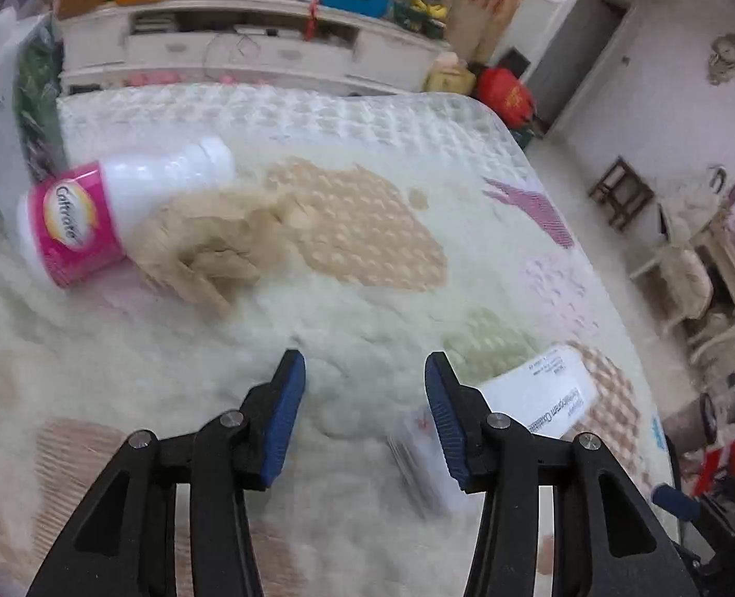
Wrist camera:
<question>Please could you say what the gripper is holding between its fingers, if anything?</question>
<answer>The gripper is open and isn't holding anything between its fingers.</answer>
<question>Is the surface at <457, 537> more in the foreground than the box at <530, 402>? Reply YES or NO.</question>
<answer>YES</answer>
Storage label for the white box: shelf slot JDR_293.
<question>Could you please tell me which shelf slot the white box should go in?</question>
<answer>The white box should go in shelf slot JDR_293.</answer>
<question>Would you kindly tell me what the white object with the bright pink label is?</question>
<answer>It is a plastic bottle labelled Caltrate.</answer>
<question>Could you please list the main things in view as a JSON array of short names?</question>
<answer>["white bottle with a pink label", "crumpled tan paper", "white box with printed text", "patterned bed covering", "black gripper fingers with blue pads", "white cabinet", "round red object", "small dark stool"]</answer>
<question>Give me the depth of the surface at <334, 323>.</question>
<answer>14.4 cm</answer>
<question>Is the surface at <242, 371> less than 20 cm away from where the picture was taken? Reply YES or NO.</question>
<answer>YES</answer>
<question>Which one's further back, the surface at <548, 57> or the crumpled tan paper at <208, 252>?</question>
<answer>The surface at <548, 57></answer>
